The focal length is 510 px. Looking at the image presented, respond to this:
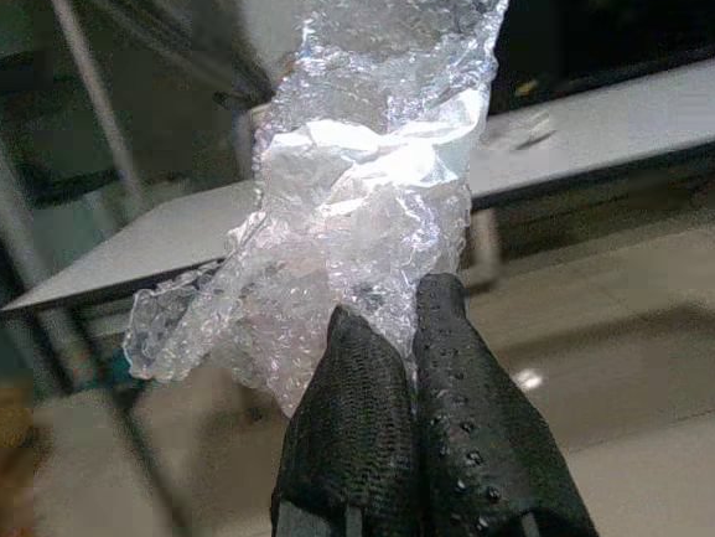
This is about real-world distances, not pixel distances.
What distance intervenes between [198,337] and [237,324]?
0.44 inches

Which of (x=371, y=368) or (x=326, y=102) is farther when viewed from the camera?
(x=326, y=102)

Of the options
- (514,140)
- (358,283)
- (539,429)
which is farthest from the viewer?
(514,140)

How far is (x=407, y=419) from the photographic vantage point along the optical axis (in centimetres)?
6.4

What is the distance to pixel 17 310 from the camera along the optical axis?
77.7cm

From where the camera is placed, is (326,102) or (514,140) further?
(514,140)

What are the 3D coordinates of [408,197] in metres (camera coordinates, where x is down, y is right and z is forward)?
(-0.016, 0.011, 0.111)

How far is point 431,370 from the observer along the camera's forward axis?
6.8cm

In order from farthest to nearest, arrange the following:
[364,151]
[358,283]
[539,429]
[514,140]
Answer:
[514,140]
[364,151]
[358,283]
[539,429]

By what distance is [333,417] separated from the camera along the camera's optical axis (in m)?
0.063

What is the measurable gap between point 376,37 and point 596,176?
65.6 centimetres

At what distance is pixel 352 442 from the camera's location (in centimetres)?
6.0

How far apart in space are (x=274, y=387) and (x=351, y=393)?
0.059m

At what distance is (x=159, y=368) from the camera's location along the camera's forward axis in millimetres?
125

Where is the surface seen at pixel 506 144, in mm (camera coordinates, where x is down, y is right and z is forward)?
(-223, 267, 903)

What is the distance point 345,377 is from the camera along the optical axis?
0.221 ft

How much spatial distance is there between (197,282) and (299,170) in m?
0.039

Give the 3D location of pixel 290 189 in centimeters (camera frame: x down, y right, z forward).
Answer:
(-2.0, -1.7, 12.4)

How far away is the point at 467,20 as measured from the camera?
0.124 m

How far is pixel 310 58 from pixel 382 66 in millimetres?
19

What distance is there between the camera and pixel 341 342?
74 mm

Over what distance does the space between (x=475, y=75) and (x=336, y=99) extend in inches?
1.36

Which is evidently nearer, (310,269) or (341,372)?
(341,372)
